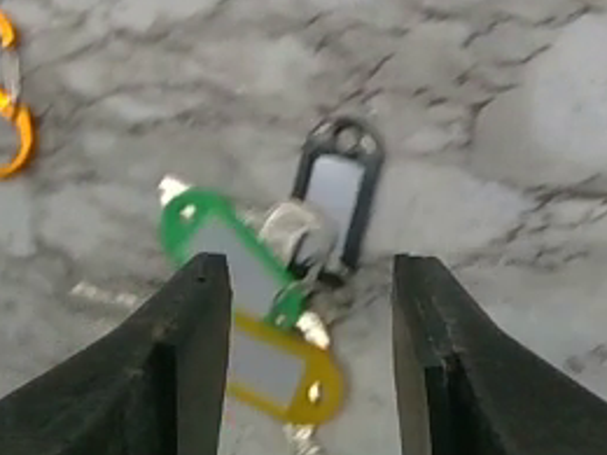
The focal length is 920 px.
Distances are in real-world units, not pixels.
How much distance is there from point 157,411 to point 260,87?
6.80 inches

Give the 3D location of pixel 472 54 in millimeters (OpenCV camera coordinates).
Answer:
(46, -47, 244)

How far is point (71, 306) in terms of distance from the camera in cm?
27.0

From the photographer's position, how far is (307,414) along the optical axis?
0.820 ft

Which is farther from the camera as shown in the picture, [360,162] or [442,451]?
[360,162]

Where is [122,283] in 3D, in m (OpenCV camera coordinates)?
(-0.051, 0.015, 0.266)

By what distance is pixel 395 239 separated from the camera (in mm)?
249

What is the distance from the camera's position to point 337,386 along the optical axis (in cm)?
24.7

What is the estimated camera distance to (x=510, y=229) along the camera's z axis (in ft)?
0.79

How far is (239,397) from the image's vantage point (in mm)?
255

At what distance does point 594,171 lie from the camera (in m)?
0.24

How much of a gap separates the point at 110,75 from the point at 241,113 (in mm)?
41

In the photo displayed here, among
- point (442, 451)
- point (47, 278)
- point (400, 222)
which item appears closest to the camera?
point (442, 451)

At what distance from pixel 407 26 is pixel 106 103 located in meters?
0.09

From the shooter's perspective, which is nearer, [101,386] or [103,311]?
[101,386]

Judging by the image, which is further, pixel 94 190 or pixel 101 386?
pixel 94 190

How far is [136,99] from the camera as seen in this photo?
265 mm

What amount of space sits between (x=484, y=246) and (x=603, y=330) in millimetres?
37

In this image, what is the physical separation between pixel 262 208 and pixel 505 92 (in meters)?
0.07

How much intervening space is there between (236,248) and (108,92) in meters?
0.06

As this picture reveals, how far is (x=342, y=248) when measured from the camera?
0.25 m

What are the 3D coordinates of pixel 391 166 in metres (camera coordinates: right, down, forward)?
(0.024, -0.017, 0.249)

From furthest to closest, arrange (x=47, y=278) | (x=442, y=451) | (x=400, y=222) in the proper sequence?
(x=47, y=278) > (x=400, y=222) > (x=442, y=451)
